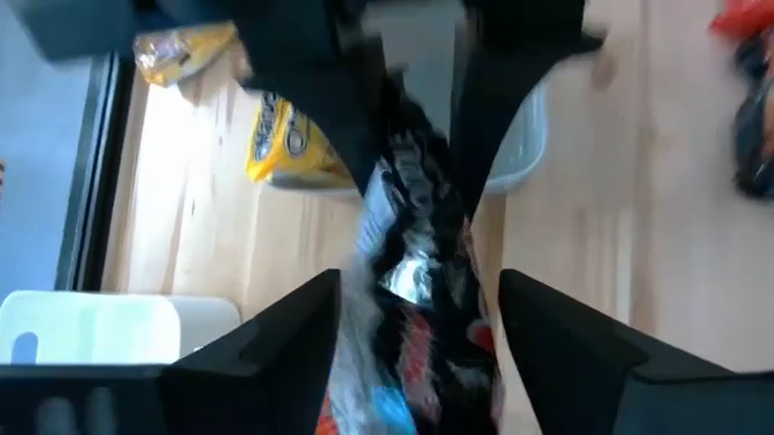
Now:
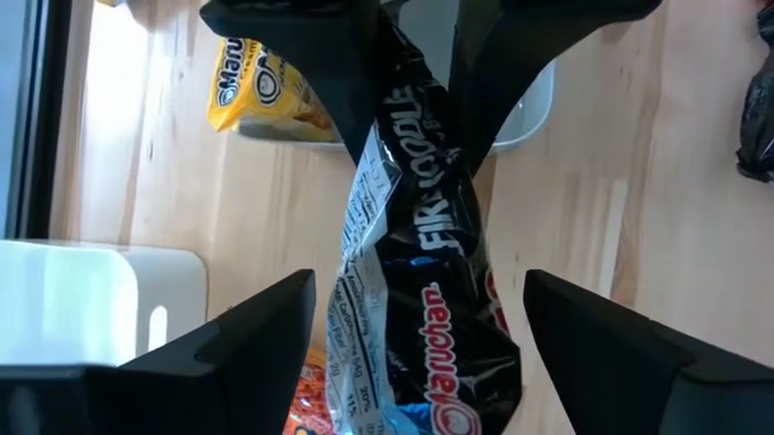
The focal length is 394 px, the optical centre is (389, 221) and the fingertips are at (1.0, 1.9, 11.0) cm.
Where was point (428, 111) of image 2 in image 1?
[427, 153]
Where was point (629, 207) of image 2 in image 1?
[637, 234]
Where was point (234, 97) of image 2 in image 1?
[267, 153]
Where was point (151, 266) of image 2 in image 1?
[192, 310]
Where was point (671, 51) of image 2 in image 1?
[658, 90]
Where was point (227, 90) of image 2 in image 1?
[262, 147]
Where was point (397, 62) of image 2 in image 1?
[402, 115]
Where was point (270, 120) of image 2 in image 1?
[298, 171]
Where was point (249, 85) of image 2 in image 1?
[280, 142]
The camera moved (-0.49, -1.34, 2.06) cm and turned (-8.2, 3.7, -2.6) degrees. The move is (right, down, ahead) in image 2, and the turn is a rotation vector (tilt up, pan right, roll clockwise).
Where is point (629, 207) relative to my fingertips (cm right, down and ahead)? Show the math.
Match in image 1: (637, 234)
Lens distortion: small
Corrected for the turn = (637, 234) rotated by (8.2, -3.7, 2.6) degrees = (604, 188)
Shift in x = 604 - 629 = -25 px
Pixels from centre = 604 - 389 = 215 px
Depth = (focal length · move right - pixels from centre · move ahead) / shift = (394 · (-0.49) - 215 · 2.06) / (-25) = (-193.06 - 442.9) / (-25) = -635.96 / (-25) = 25.4 cm
Right of the camera ≈ 15.7 cm
Down from the camera ≈ -0.9 cm
Offset = (right, down, depth) - fingertips = (15.7, -0.9, 25.4) - (1.0, 1.9, 11.0) = (14.7, -2.8, 14.4) cm
Is that point where the fingertips would close? no
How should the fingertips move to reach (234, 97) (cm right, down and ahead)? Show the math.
Match in image 1: (267, 153)
Lens distortion: small
Corrected for the turn = (267, 153) rotated by (8.2, -3.7, 2.6) degrees = (238, 84)
Shift in y = 84 - 97 = -13 px
Pixels from centre = 84 - 221 = -137 px
Depth = (focal length · move down - pixels from centre · move ahead) / shift = (394 · (-1.34) - (-137) · 2.06) / (-13) = (-527.96 - (-282.22)) / (-13) = -245.74 / (-13) = 18.9 cm
Right of the camera = (x - centre x) · depth / focal length = (234 - 389) · 18.9 / 394 = -7.4 cm
Down from the camera = (y - centre y) · depth / focal length = (97 - 221) · 18.9 / 394 = -5.9 cm
Offset = (right, down, depth) - fingertips = (-7.4, -5.9, 18.9) - (1.0, 1.9, 11.0) = (-8.4, -7.8, 7.9) cm
Is that point where the fingertips would close? no
